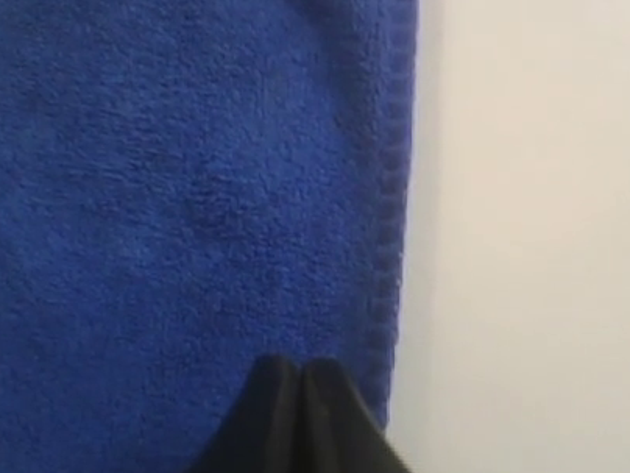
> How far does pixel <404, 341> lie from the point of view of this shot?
around 0.149 m
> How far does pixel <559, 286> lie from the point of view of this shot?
around 0.147 m
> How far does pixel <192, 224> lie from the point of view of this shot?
around 0.151 m
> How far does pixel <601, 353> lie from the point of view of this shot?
around 0.145 m
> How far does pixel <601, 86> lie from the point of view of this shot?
around 0.150 m
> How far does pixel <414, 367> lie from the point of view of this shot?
around 0.149 m
